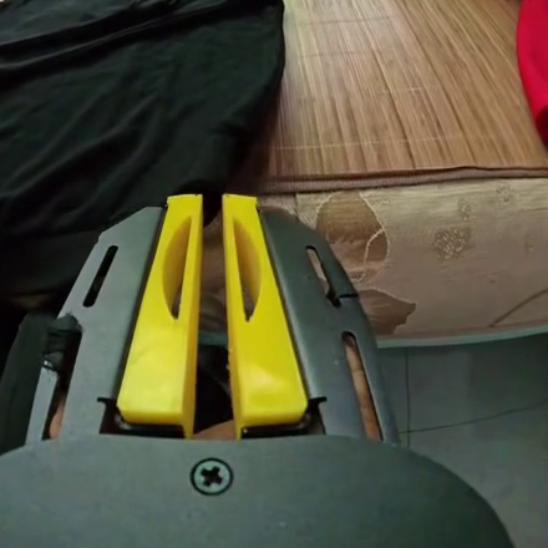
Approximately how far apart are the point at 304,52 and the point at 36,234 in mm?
392

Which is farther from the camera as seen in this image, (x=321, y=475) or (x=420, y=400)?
(x=420, y=400)

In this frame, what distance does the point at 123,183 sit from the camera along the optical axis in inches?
12.89

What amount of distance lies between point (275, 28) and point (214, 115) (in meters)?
0.175

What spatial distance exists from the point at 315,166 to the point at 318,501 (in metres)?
0.316

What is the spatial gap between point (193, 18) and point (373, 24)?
10.22 inches

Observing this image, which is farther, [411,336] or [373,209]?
[411,336]

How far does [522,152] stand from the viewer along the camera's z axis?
12.69 inches

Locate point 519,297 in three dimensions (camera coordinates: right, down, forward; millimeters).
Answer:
(281, 36, 352)

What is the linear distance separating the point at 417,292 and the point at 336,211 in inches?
4.64

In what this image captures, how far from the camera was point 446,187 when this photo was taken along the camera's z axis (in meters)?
0.316

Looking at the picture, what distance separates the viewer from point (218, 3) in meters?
0.403

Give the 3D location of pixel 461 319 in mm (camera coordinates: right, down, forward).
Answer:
(216, 57, 378)

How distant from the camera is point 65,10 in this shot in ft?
1.404

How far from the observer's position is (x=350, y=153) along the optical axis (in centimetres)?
33.2

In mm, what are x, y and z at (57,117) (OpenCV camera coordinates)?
(-278, -198, 362)

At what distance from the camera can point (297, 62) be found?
1.245 feet

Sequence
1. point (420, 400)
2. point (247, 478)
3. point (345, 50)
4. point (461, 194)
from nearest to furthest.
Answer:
point (247, 478) < point (461, 194) < point (345, 50) < point (420, 400)

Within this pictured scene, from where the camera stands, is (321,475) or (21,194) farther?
(21,194)

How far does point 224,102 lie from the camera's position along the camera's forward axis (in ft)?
1.166

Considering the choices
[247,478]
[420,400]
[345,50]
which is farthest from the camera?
[420,400]

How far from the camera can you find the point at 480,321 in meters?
0.384

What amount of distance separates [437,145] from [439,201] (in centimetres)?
6.4
